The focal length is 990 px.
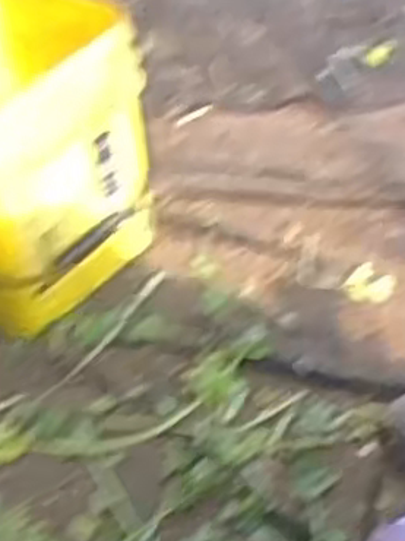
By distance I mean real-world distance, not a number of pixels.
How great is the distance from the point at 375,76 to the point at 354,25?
167 mm

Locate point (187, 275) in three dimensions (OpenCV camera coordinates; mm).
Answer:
(-16, 6, 1075)

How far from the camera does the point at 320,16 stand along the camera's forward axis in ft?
5.008

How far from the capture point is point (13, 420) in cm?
93.9

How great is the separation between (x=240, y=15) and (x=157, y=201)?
1.607ft

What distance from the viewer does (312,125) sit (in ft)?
4.247

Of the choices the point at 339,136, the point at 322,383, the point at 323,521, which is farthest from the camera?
the point at 339,136

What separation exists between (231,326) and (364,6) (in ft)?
2.418

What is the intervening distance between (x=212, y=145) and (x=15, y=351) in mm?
411

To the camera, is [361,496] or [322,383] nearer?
[361,496]

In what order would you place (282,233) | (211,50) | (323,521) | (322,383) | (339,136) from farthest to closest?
(211,50), (339,136), (282,233), (322,383), (323,521)

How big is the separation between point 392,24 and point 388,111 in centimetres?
23.5

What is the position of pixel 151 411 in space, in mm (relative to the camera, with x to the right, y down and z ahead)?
(-48, 133, 922)

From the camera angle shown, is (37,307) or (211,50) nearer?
(37,307)

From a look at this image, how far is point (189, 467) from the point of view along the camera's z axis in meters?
0.862

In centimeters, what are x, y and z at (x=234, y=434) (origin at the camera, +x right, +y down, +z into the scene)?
(2.9, 15.1, 89.5)

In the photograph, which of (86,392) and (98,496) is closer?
(98,496)

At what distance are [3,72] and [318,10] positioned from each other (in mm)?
616

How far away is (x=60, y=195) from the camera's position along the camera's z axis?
0.977 m

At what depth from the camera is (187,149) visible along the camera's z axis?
127.0cm

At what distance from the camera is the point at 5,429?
3.054ft

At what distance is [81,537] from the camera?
82.2cm

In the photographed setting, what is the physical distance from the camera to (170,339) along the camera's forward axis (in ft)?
3.262
